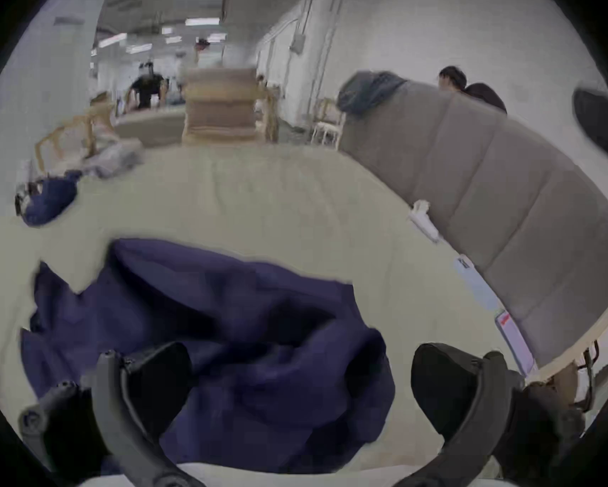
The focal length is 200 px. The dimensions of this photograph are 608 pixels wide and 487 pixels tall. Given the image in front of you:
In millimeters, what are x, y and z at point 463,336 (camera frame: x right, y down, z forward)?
(271, 153, 247)

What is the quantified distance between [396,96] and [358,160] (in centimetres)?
31.0

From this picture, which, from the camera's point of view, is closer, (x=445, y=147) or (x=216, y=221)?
(x=216, y=221)

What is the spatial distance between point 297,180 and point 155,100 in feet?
8.639

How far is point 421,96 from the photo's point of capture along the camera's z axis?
1.414ft

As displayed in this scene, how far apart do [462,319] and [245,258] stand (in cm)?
38.9

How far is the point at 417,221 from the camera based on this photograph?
1.571 feet

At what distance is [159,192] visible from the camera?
37.2 cm

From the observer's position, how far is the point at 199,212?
1.123ft

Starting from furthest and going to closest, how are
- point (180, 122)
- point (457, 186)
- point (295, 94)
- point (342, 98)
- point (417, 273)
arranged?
1. point (295, 94)
2. point (180, 122)
3. point (342, 98)
4. point (457, 186)
5. point (417, 273)

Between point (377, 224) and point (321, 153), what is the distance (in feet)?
1.573

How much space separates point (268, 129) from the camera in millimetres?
1176

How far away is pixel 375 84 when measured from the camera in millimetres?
535

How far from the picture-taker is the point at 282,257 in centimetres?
30.2

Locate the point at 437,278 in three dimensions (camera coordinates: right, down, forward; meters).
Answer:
(0.264, 0.067, 0.341)

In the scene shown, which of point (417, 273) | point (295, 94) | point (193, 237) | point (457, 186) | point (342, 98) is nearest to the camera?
point (193, 237)

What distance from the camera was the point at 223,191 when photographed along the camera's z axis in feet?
1.347

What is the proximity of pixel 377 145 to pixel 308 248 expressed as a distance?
21.82 inches

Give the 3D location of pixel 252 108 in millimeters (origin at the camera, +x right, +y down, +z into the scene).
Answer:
(-279, -750, 938)

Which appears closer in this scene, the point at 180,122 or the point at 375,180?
the point at 375,180

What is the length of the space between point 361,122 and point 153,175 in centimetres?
74.8

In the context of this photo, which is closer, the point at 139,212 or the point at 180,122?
the point at 139,212

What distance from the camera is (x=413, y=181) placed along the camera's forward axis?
0.543 meters
